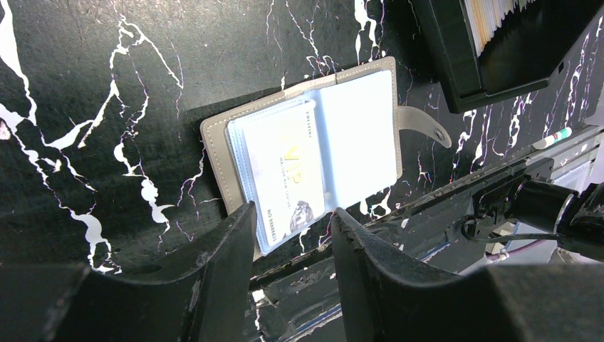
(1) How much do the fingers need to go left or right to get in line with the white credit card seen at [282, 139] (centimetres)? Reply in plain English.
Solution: About 0.6 centimetres left, I think.
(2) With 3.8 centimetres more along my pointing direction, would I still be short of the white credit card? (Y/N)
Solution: Y
